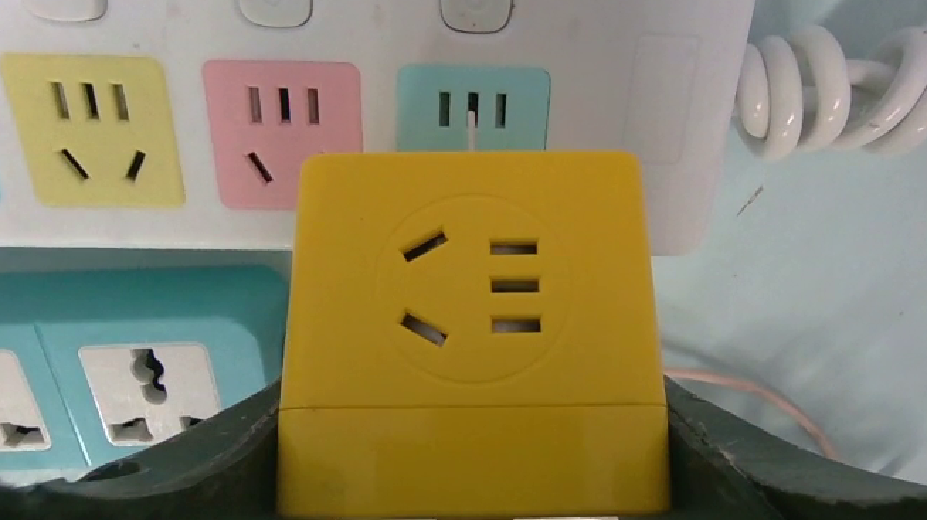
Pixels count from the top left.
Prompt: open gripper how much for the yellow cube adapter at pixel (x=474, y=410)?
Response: 5.6 cm

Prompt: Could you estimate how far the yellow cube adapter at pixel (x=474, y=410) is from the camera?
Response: 8.9 cm

